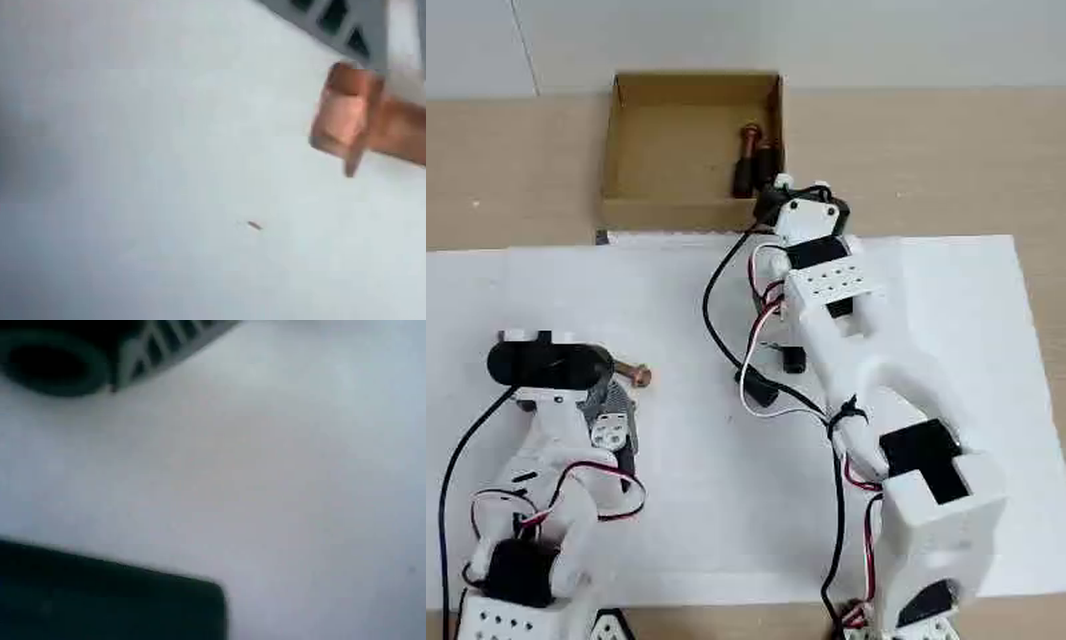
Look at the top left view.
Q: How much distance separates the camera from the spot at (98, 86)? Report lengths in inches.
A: The estimated depth of the spot at (98, 86) from the camera is 8.4 in.
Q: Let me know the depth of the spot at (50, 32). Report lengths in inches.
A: The estimated depth of the spot at (50, 32) from the camera is 8.5 in.
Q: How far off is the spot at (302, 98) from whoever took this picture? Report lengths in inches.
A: The estimated depth of the spot at (302, 98) from the camera is 8.6 in.
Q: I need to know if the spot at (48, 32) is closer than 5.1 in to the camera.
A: no
